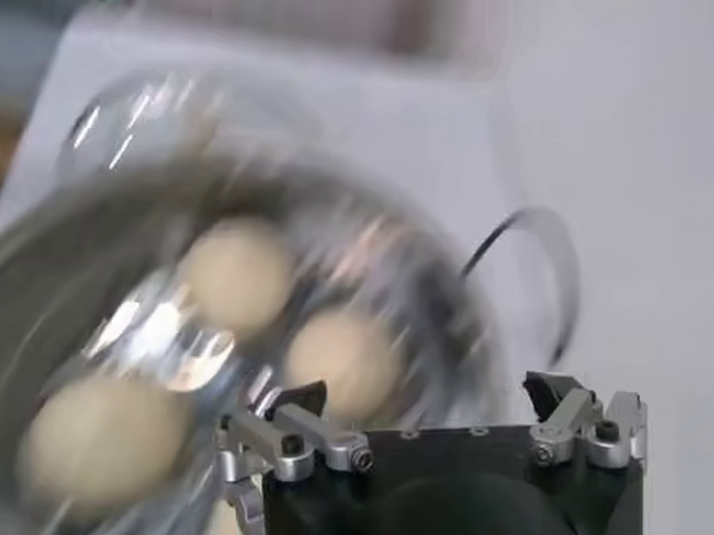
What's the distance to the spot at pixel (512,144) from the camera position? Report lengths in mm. 668 millimeters
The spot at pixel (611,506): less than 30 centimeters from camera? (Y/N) Y
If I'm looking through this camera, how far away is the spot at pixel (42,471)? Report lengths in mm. 281 millimeters
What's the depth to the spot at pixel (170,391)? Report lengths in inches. 12.3 inches
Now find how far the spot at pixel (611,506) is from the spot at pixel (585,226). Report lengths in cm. 49.3 centimeters
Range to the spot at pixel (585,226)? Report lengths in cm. 55.6 centimeters
